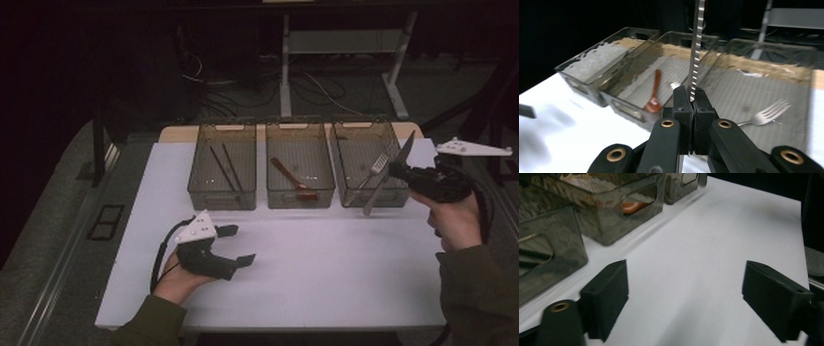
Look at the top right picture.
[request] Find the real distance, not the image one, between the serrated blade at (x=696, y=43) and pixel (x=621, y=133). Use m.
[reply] About 0.281 m apart.
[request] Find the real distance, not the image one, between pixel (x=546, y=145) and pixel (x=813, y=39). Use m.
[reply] About 2.143 m apart.
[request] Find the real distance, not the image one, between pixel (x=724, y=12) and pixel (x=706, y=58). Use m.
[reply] About 1.394 m apart.
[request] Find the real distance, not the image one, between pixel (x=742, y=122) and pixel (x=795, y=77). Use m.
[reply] About 0.165 m apart.
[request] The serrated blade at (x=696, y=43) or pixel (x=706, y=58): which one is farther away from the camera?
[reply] Pixel (x=706, y=58) is more distant.
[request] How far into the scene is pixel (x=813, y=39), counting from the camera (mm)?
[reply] I'd say 1537 mm.
